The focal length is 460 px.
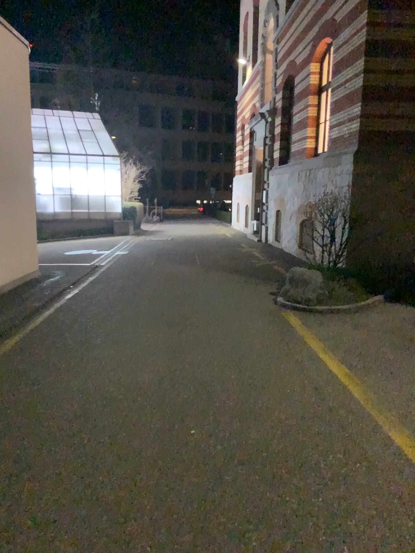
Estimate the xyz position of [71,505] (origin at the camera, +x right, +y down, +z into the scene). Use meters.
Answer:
(-0.67, 1.17, 2.29)

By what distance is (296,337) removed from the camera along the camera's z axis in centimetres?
491

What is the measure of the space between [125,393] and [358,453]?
1.78 meters

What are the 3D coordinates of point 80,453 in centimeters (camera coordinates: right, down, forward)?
(-76, 110, 277)

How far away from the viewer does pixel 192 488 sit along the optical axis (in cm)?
242

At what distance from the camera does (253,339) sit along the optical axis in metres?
4.88

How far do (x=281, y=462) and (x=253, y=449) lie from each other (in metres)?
0.20

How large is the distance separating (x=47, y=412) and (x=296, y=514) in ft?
6.32

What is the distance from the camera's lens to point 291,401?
3.41 meters

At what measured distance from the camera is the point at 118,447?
283 cm

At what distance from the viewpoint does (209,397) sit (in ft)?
11.5

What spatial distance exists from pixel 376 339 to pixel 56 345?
330 cm

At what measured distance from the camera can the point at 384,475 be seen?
2496 mm

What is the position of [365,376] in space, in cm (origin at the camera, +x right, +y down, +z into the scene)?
(133, 89, 387)

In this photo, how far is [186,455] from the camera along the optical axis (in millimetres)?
2721

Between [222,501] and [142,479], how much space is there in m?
0.47

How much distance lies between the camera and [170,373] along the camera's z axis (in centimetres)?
398
